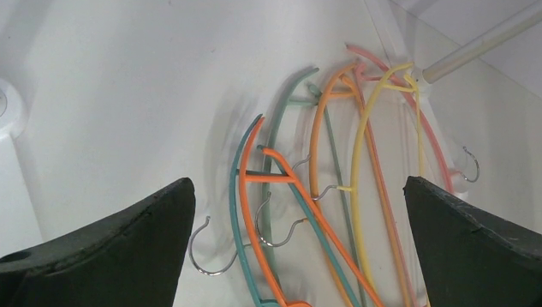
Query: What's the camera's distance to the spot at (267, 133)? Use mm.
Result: 437 mm
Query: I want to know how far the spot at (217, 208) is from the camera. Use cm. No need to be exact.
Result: 39 cm
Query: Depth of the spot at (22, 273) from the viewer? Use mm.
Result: 63 mm
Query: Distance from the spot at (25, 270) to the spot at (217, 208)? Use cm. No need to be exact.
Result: 32 cm
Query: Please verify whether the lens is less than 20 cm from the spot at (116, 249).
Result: yep
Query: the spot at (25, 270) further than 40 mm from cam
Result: yep
